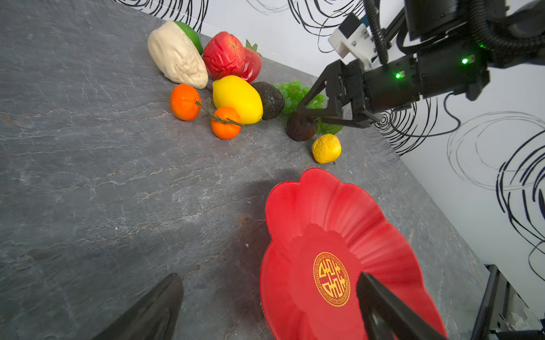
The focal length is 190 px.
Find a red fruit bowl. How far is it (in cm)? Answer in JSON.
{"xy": [335, 238], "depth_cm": 28.8}
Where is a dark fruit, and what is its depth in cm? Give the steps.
Pixel: (301, 124)
Opposite edges: (287, 124), (316, 131)
Size in the image = √((316 - 287)² + (131 - 124)²) = 30 px
Real size ≈ 5.8 cm
Distance from the camera = focal length · real size / size in the image = 190 · 5.8 / 30 = 36.7 cm
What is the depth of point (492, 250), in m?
0.527
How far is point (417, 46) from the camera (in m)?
0.225
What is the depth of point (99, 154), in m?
0.196
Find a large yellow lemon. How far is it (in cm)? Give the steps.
Pixel: (235, 95)
Opposite edges: (213, 83), (262, 114)
Size in the image = √((262 - 213)² + (114 - 83)²) = 58 px
Real size ≈ 8.8 cm
Distance from the camera = focal length · real size / size in the image = 190 · 8.8 / 58 = 28.8 cm
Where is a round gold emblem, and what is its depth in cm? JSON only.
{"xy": [332, 280], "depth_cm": 24.5}
